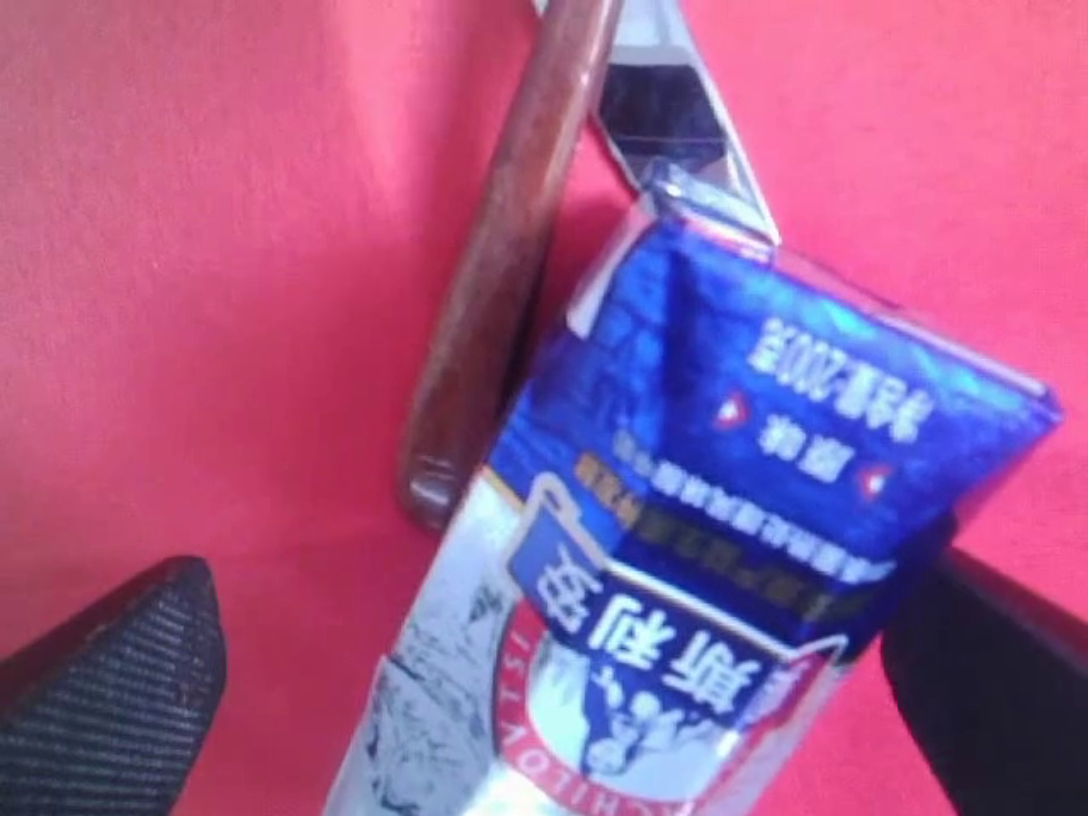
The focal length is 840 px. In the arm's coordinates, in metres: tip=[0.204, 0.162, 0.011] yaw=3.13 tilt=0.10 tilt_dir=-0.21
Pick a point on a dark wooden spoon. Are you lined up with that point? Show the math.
Dark wooden spoon: pixel (510, 254)
Going straight down, the gripper lands at: (551, 609)
Gap right in the image ≈ -0.009 m
Gap up in the image ≈ 0.049 m
Image right, in the arm's axes = (cos(yaw), sin(yaw)) = (cos(3.13), sin(3.13)) = (-1.000, 0.012)
Image up, in the arm's axes = (-sin(yaw), cos(yaw)) = (-0.012, -1.000)
Move = gap right × image right + gap up × image up = -0.009 × (-1.000, 0.012) + 0.049 × (-0.012, -1.000) = (0.008, -0.049) m
New position = tip + move = (0.204, 0.162) + (0.008, -0.049) = (0.212, 0.113) m
Length of the move = √(0.008² + (-0.049)²) = 0.050 m
Lined up (within 0.02 m)? 0.050 ≥ 0.02, so no
